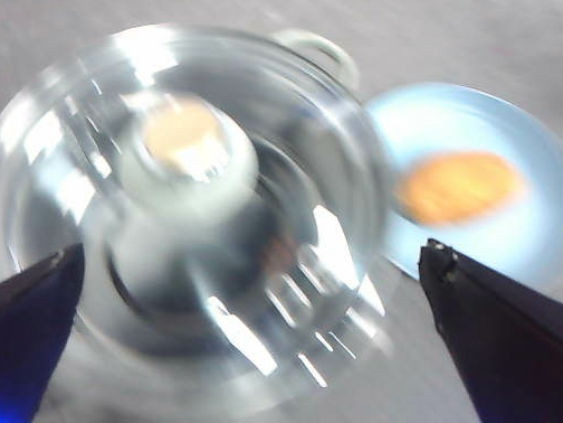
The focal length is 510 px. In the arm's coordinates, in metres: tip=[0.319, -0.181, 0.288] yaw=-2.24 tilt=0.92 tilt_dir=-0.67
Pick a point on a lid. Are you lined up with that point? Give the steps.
Lid: at (56, 166)
Going straight down, the gripper lands at: (252, 364)
Offset right in the image ≈ -0.129 m
Offset up in the image ≈ 0.124 m
Image right, in the arm's axes = (cos(yaw), sin(yaw)) = (cos(-2.24), sin(-2.24)) = (-0.620, -0.784)
Image up, in the arm's axes = (-sin(yaw), cos(yaw)) = (0.784, -0.620)
Move = offset right × image right + offset up × image up = -0.129 × (-0.620, -0.784) + 0.124 × (0.784, -0.620) = (0.177, 0.024) m
New position = tip + move = (0.319, -0.181) + (0.177, 0.024) = (0.496, -0.157) m
Distance to move = √(0.177² + 0.024²) = 0.179 m
Lined up (within 0.02 m)? 0.179 ≥ 0.02, so no
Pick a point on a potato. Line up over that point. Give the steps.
Potato: at (458, 186)
Going straight down, the gripper lands at: (252, 364)
Offset right in the image ≈ 0.167 m
Offset up in the image ≈ 0.153 m
Image right, in the arm's axes = (cos(yaw), sin(yaw)) = (cos(-2.24), sin(-2.24)) = (-0.620, -0.784)
Image up, in the arm's axes = (-sin(yaw), cos(yaw)) = (0.784, -0.620)
Move = offset right × image right + offset up × image up = 0.167 × (-0.620, -0.784) + 0.153 × (0.784, -0.620) = (0.016, -0.226) m
New position = tip + move = (0.319, -0.181) + (0.016, -0.226) = (0.335, -0.407) m
Distance to move = √(0.016² + (-0.226)²) = 0.227 m
Already lined up (within 0.02 m)? 0.227 ≥ 0.02, so no
